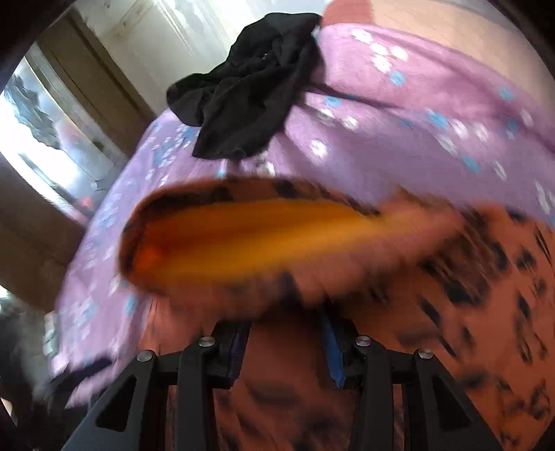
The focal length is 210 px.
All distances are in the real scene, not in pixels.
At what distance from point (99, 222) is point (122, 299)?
0.251 m

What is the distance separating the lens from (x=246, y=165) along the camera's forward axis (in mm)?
194

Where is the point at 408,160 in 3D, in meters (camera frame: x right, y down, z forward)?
(0.102, -0.067, 0.139)

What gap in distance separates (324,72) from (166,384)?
32.6 centimetres

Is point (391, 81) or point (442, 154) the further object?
point (391, 81)

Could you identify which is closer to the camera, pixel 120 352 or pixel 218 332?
pixel 218 332

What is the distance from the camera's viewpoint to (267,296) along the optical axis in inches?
3.73

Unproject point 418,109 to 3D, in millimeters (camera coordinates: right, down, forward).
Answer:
(152, -149, 164)

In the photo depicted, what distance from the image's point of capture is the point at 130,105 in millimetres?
553

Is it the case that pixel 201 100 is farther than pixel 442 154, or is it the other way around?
pixel 201 100

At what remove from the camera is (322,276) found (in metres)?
0.094

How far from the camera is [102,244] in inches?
10.19

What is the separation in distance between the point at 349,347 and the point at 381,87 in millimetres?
270

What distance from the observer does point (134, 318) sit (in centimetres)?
15.8

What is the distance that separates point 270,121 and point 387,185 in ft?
0.452

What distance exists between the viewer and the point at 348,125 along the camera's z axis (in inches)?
6.73

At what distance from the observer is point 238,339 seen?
0.285 ft
